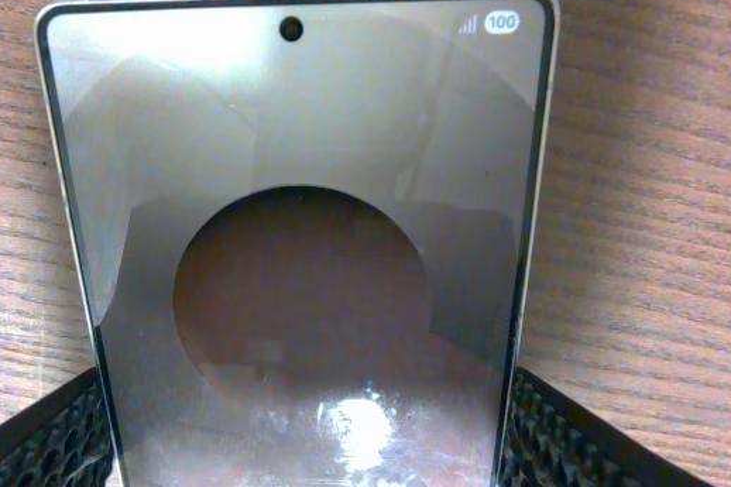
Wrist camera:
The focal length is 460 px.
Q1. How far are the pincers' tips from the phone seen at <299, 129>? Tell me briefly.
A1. The distance from the fingertips to the phone seen at <299, 129> is 5.4 centimetres.

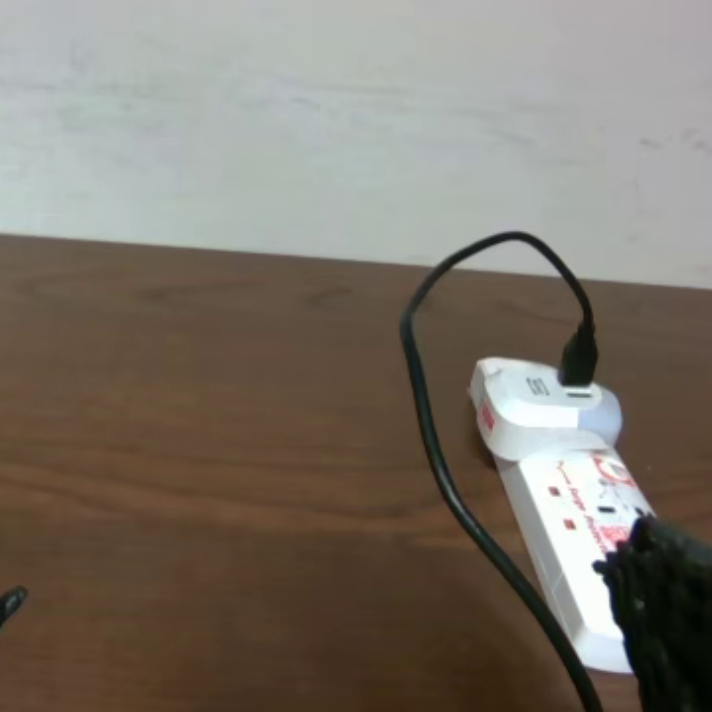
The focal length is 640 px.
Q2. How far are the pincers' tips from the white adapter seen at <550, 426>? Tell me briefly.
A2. The distance from the fingertips to the white adapter seen at <550, 426> is 27.1 centimetres.

